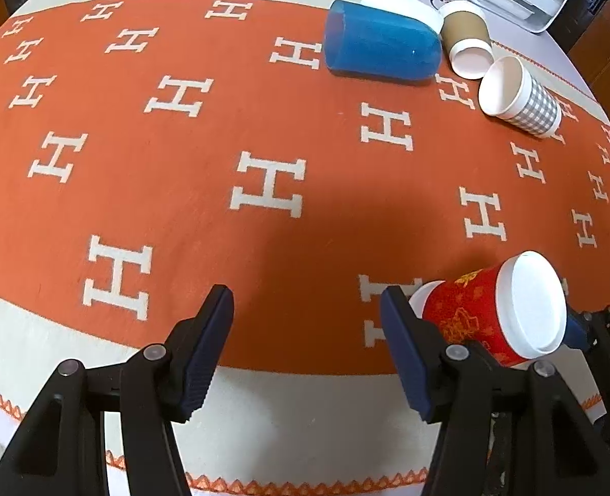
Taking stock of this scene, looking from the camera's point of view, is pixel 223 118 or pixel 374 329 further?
pixel 223 118

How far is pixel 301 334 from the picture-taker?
0.599ft

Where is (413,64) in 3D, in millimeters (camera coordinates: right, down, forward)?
(101, -166, 241)

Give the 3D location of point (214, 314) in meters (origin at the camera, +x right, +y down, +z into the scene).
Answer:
(-0.031, 0.023, 0.102)

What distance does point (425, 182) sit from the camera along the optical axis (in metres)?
0.235

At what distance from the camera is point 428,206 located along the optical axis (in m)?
0.228

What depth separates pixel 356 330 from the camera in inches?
7.42

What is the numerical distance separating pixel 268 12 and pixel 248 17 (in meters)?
0.026

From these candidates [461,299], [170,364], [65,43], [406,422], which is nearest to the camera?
[170,364]

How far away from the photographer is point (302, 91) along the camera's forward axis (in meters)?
0.245

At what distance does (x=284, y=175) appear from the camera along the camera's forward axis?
215 millimetres

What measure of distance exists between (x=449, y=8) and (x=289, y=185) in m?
0.314

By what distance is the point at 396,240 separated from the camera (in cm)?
21.3

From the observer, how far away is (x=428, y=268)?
8.27 inches

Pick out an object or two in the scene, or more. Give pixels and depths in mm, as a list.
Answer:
- white cup (397, 0): 247 mm
- grey checked paper cup (520, 97): 229 mm
- blue plastic cup (379, 46): 224 mm
- brown-sleeved paper cup (466, 38): 258 mm
- desk (523, 50): 398 mm

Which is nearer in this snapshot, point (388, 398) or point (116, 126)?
point (388, 398)

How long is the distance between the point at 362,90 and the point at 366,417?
26.4 cm

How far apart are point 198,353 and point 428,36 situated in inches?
12.01
